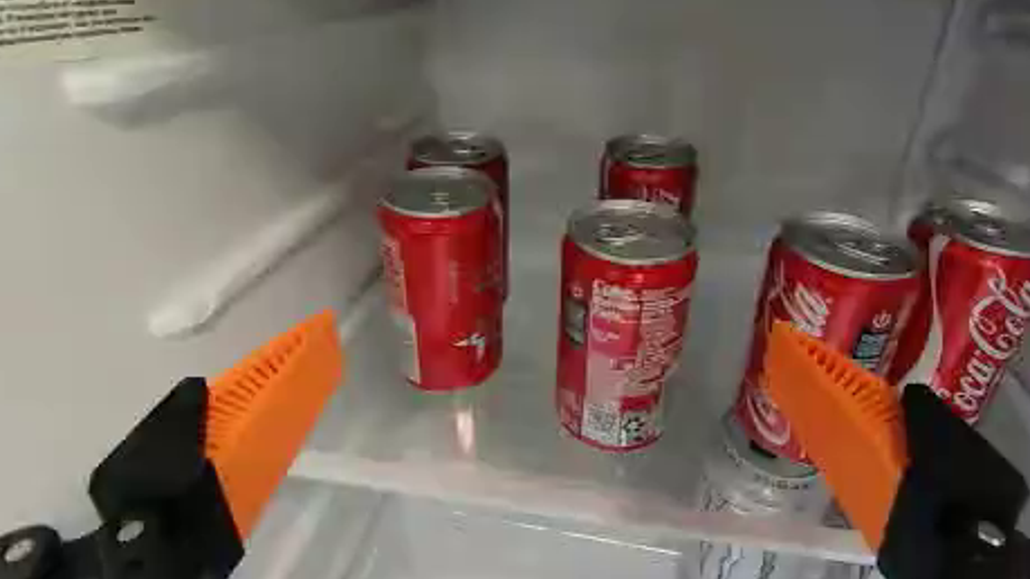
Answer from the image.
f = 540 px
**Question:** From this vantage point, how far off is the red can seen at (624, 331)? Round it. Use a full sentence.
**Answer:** In this image, the depth of the red can seen at (624, 331) is roughly 21 centimetres.

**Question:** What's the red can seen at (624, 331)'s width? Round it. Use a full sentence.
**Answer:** The real-world width of the red can seen at (624, 331) is close to 5 centimetres.

